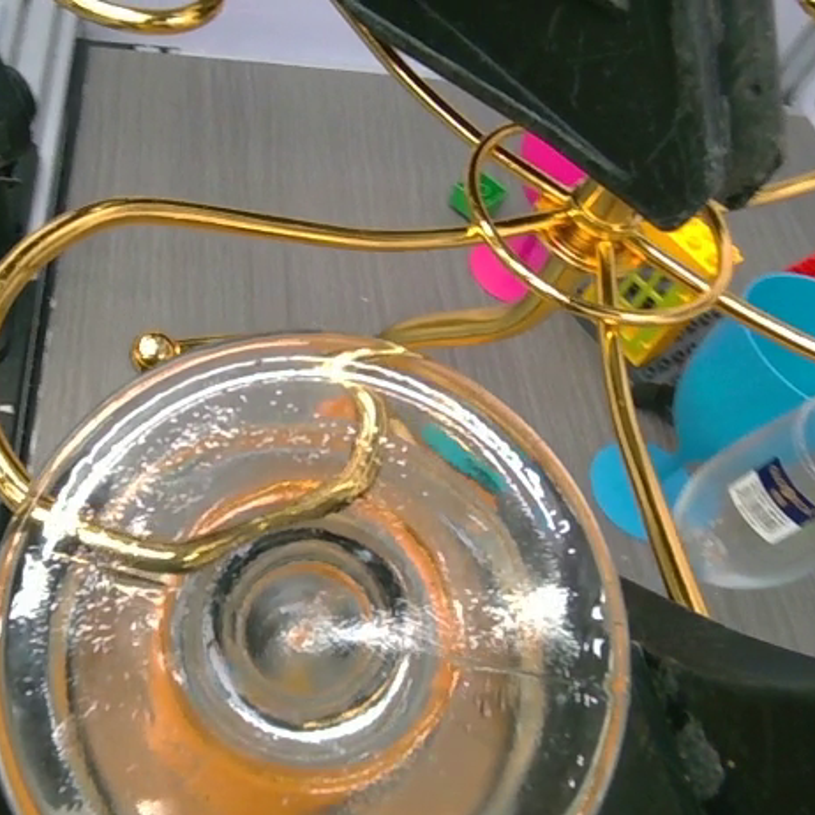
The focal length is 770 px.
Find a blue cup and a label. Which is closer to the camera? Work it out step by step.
Blue cup: pixel (747, 380), depth ≈ 36.6 cm
Label: pixel (778, 510), depth ≈ 27.7 cm
Depths: 27.7 < 36.6
Closer to the camera: label
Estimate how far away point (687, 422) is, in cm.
42.0
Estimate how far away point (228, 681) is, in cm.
6.9
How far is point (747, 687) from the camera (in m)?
0.060
